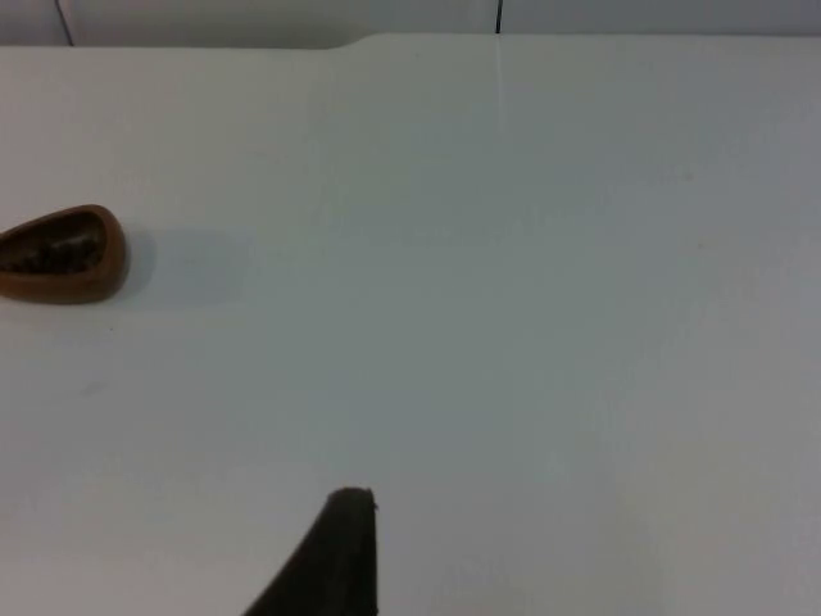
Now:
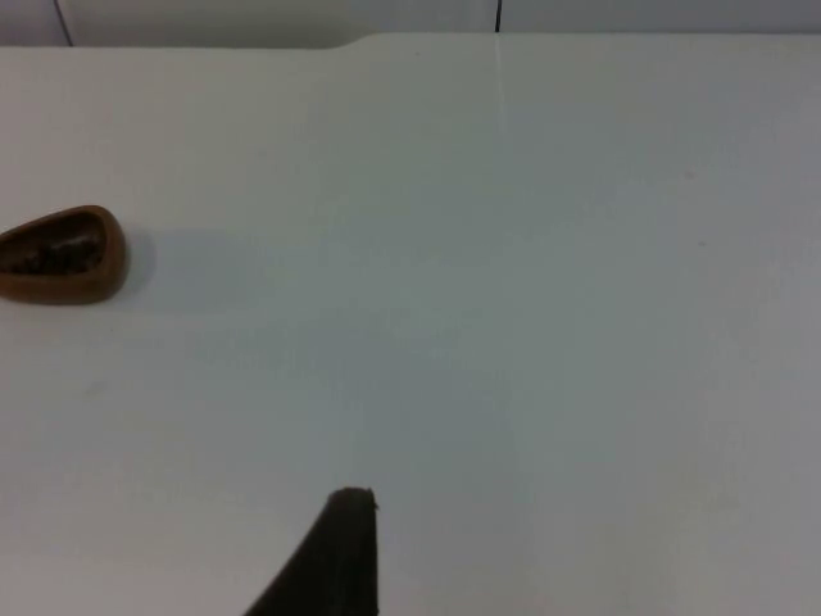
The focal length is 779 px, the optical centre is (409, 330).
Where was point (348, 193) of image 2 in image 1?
[348, 192]
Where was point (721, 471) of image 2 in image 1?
[719, 471]
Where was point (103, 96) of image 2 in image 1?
[103, 96]
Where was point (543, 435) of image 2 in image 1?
[541, 435]
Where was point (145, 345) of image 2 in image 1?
[145, 344]
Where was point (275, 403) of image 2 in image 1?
[274, 402]
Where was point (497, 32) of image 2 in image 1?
[497, 33]
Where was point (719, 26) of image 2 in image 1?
[719, 26]
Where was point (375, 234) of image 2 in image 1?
[374, 233]
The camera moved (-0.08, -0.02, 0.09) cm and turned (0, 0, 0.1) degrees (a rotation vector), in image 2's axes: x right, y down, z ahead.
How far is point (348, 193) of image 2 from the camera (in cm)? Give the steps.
Match in image 1: (348, 192)
Lens distortion: small
With the camera's turn undone = (348, 192) rotated by (0, 0, -0.1) degrees = (348, 192)
Disparity in y = 192 - 193 = -1 px, too small to triangulate
Estimated depth ~ 58.6 cm
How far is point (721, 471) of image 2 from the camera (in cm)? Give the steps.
Match in image 1: (719, 471)
Lens distortion: small
With the camera's turn undone = (719, 471) rotated by (0, 0, -0.1) degrees = (719, 470)
Disparity in x = 719 - 721 = -2 px, too small to triangulate
Estimated depth ~ 43.6 cm
